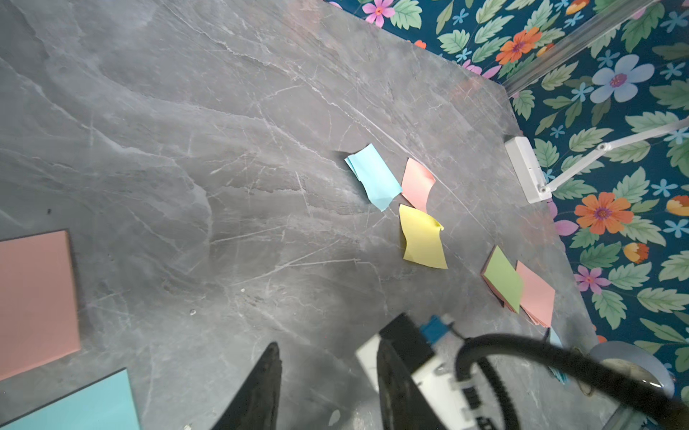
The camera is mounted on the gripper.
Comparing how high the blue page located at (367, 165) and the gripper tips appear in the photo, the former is higher.
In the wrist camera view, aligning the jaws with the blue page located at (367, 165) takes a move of 0.045 m right and 0.002 m up.
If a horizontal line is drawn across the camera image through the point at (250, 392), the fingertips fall above it.
